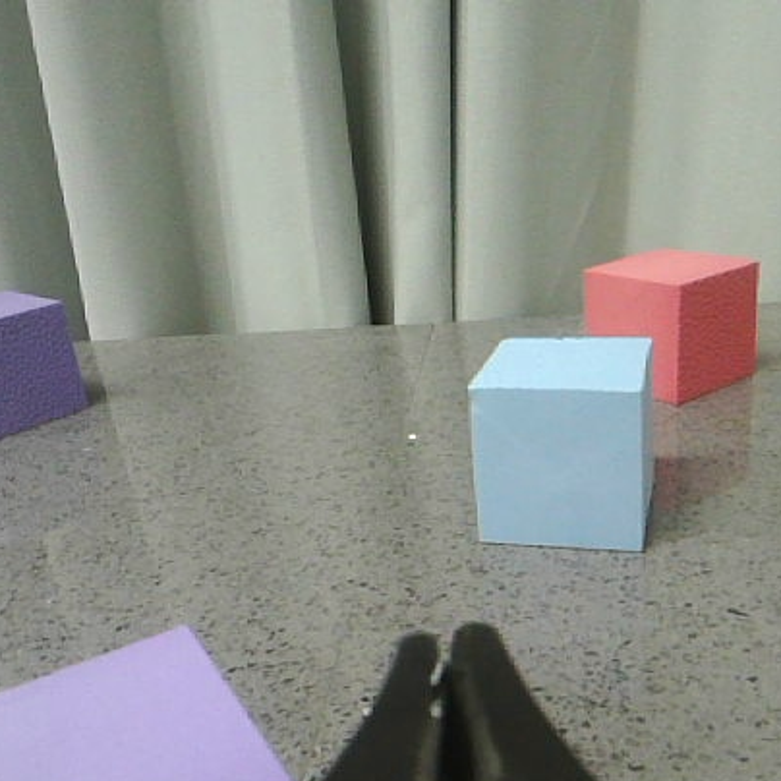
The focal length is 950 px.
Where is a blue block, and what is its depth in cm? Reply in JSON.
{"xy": [557, 404], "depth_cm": 32.6}
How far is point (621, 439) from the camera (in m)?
0.324
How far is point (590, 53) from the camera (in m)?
0.591
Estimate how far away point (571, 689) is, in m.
0.269
